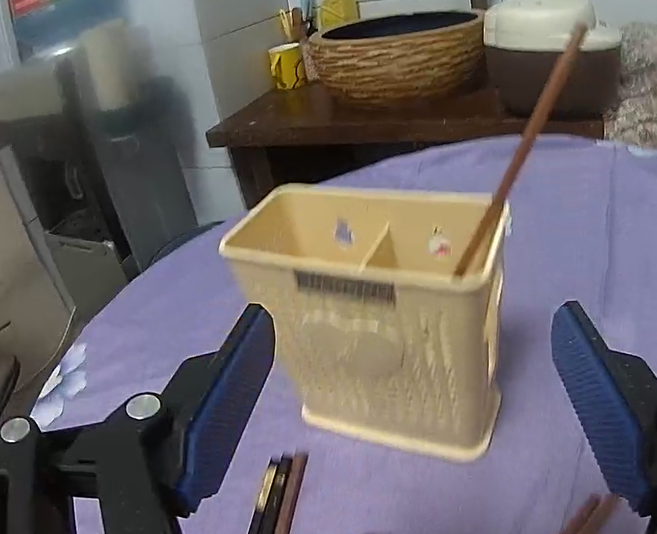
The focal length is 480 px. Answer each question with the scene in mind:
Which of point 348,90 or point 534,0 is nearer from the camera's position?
point 534,0

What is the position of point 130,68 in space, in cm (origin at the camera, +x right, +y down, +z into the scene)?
(-41.1, -37.1, 85.0)

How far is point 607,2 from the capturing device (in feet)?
2.89

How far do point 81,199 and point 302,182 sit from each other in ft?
1.74

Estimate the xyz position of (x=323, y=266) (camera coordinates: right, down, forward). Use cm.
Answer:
(-0.2, 0.0, 22.4)

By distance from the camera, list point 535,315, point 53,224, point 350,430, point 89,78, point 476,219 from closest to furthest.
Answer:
point 476,219
point 350,430
point 535,315
point 89,78
point 53,224

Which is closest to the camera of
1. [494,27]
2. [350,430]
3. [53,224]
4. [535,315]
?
[350,430]

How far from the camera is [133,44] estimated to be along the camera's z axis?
0.95m

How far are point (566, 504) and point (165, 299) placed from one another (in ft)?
1.36

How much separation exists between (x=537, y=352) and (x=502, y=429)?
0.07 meters

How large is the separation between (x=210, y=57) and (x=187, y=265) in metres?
0.63

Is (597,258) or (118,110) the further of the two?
(118,110)

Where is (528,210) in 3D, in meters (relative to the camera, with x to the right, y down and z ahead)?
(0.212, -0.057, 0.480)

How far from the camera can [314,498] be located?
0.943 feet

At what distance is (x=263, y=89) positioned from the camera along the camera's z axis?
1.16m

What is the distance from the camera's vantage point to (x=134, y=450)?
7.6 cm

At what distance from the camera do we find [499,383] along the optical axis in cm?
32.6

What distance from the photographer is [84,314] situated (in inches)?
49.52

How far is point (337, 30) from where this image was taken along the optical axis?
98.8 cm

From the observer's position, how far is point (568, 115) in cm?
67.7

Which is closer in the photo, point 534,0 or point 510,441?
point 510,441

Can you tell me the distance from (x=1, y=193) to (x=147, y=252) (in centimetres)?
42.5

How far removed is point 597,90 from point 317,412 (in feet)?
2.10
